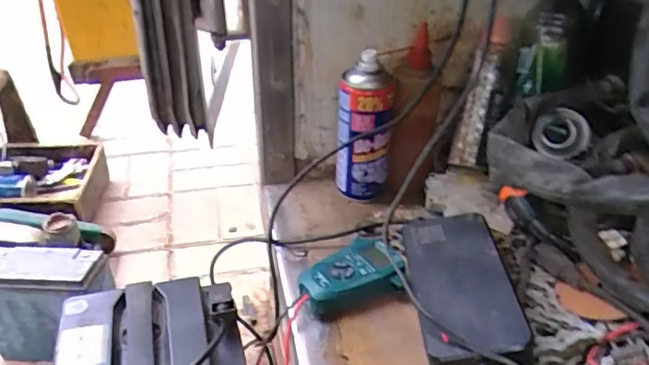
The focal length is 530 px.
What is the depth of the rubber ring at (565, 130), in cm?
54.3
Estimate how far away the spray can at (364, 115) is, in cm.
64.2
